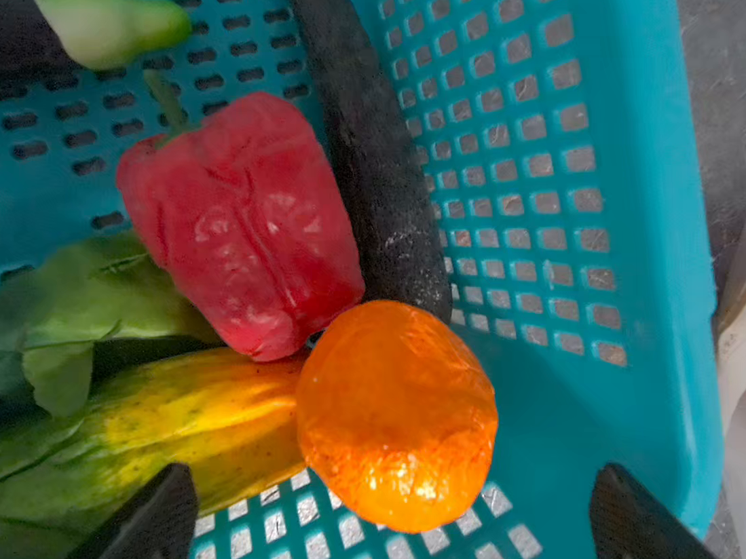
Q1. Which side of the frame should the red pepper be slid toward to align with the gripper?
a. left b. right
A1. b. right

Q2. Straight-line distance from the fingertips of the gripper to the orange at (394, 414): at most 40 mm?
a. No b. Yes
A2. b. Yes

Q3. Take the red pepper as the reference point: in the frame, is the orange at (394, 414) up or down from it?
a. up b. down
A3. b. down

